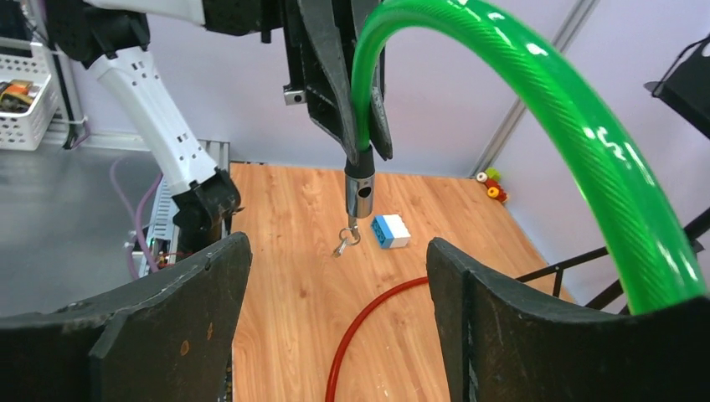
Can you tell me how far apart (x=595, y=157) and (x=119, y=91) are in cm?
52.1

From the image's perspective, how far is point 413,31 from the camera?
0.76 metres

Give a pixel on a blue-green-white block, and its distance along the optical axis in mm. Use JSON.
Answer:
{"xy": [390, 231], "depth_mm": 727}

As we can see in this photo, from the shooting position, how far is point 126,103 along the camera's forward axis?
453 mm

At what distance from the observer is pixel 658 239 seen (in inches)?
2.44

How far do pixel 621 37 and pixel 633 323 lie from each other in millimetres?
931

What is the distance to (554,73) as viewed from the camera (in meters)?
0.07

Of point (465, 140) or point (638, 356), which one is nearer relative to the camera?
point (638, 356)

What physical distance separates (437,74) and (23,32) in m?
0.93

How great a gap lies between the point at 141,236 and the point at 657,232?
66.3 cm

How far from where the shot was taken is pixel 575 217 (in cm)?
80.5

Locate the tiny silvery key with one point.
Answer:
(342, 245)

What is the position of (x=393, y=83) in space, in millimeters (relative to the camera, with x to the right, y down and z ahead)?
(97, -268, 833)

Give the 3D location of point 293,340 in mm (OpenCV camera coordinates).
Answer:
(-87, 212, 538)

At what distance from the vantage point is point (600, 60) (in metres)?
0.77

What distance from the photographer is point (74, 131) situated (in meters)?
0.71

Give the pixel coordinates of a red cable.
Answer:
[361, 317]

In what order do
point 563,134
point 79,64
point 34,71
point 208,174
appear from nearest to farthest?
point 563,134, point 208,174, point 79,64, point 34,71

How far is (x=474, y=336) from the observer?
0.09 metres

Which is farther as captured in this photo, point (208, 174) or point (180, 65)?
point (180, 65)
